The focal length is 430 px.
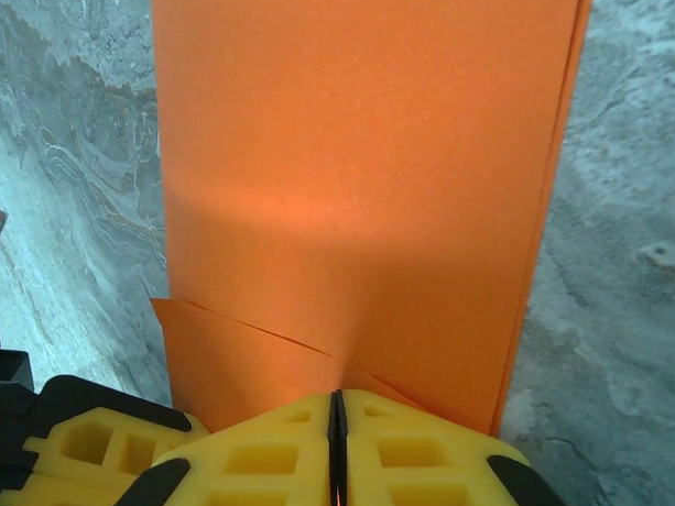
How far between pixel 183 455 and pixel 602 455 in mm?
63

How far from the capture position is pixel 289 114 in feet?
0.290

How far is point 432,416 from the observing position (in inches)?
3.06

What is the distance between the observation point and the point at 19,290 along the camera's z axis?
23.9 cm

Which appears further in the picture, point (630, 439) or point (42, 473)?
point (42, 473)

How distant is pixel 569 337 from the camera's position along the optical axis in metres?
0.064

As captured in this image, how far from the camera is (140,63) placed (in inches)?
4.83

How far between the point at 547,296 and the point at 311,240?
47 mm

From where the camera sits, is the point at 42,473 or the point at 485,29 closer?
the point at 485,29

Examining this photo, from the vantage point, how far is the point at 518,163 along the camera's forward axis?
6.3 cm

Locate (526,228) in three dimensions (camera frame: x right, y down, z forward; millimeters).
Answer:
(29, -4, 65)

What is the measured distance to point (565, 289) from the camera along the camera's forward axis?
63 mm

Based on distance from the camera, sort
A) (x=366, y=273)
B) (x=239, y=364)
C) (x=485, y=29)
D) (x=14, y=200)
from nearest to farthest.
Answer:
(x=485, y=29), (x=366, y=273), (x=239, y=364), (x=14, y=200)

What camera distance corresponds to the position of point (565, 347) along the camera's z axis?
0.213 feet

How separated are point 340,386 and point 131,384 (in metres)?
0.109

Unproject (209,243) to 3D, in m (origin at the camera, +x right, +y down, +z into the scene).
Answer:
(-0.034, -0.003, 0.114)

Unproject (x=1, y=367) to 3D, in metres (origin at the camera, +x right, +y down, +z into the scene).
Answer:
(-0.105, 0.036, 0.133)

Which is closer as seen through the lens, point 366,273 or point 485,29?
point 485,29

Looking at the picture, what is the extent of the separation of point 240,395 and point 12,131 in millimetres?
179

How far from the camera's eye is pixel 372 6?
71mm

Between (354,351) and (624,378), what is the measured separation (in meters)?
0.048

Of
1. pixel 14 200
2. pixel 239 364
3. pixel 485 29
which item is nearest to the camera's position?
pixel 485 29
